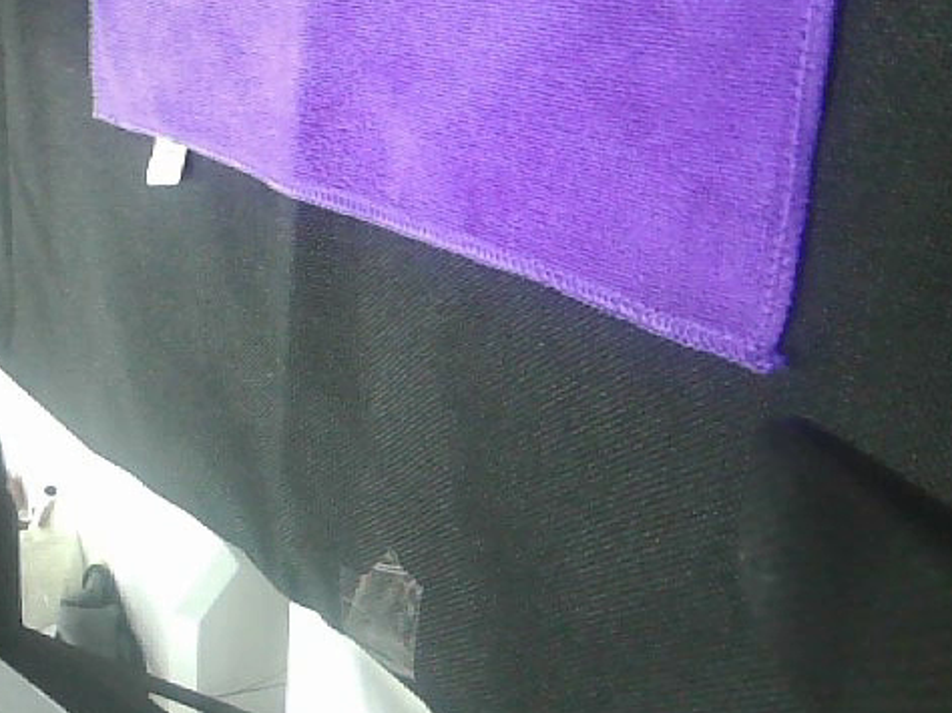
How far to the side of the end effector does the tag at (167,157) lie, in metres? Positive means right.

-0.077

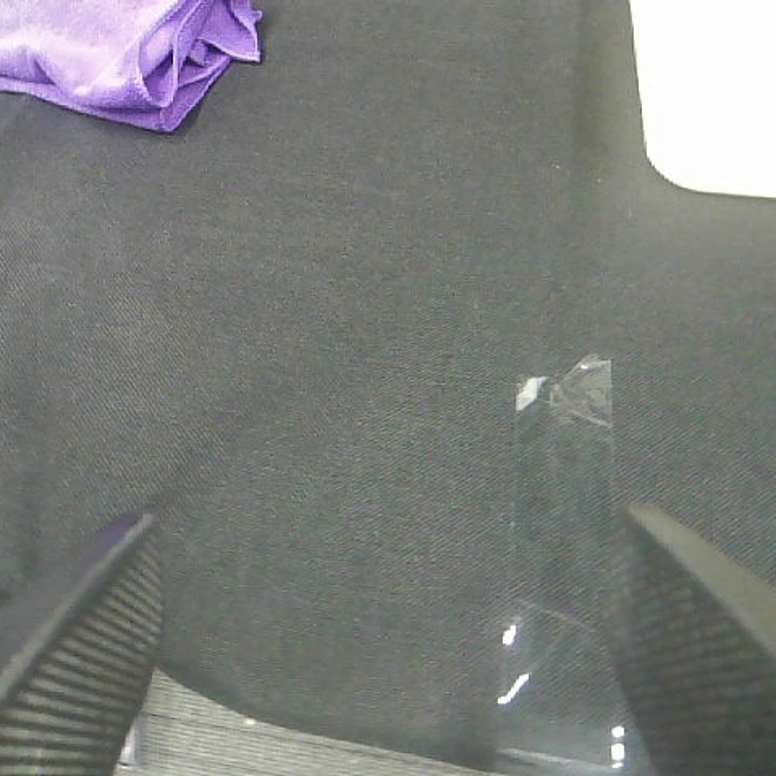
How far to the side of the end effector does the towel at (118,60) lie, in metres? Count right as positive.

-0.144

